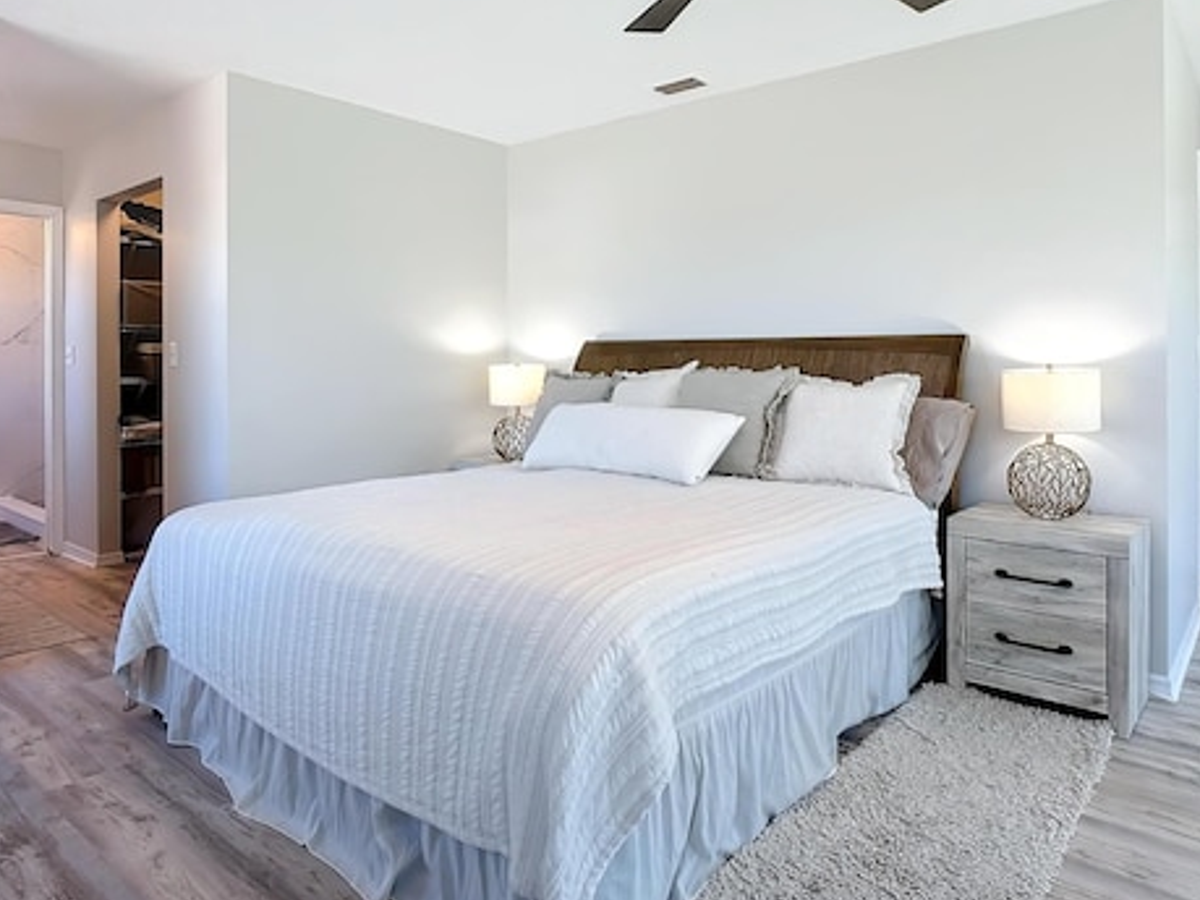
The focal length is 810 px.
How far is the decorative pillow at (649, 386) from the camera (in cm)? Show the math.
Endpoints: (614, 385), (696, 368)
Actual size ~ 38.1 cm
Apparent size = sqrt((696 - 614)**2 + (385 - 368)**2) = 84 px
Depth = focal length * actual size / apparent size = 810 * 38.1 / 84 = 367.4 cm
